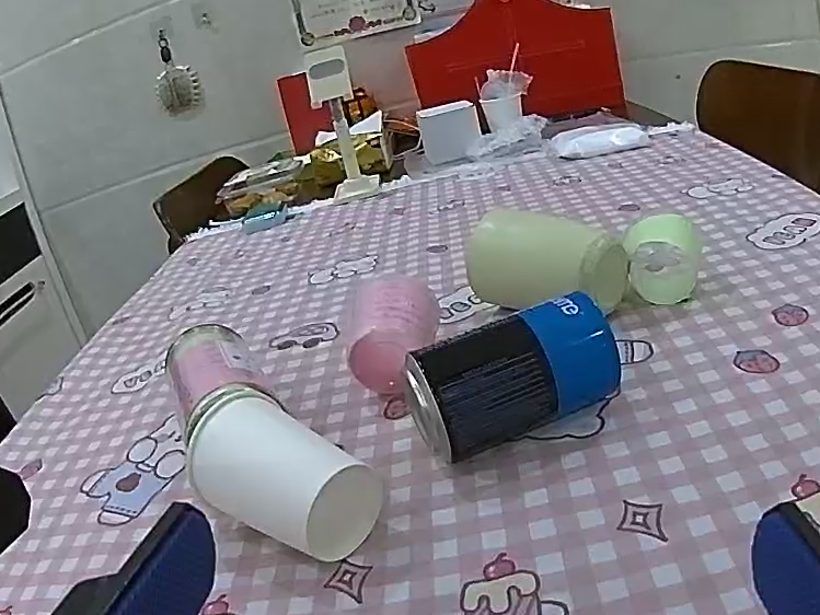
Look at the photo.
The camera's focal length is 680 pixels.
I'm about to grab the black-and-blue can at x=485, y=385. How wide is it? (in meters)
A grasp on the black-and-blue can at x=485, y=385 requires a jaw opening of about 0.063 m.

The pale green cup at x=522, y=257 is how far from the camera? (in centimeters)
Seen from the camera, the pale green cup at x=522, y=257 lies at a depth of 49.1 cm.

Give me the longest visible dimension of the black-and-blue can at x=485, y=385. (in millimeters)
The span of the black-and-blue can at x=485, y=385 along its longest direction is 119 mm.

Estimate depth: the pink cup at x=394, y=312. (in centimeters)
The pink cup at x=394, y=312 is at a depth of 45.5 cm.

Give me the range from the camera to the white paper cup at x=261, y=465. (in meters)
The white paper cup at x=261, y=465 appears at a camera distance of 0.315 m.

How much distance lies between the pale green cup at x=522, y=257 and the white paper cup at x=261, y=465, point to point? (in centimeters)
The distance from the pale green cup at x=522, y=257 to the white paper cup at x=261, y=465 is 25.2 cm.

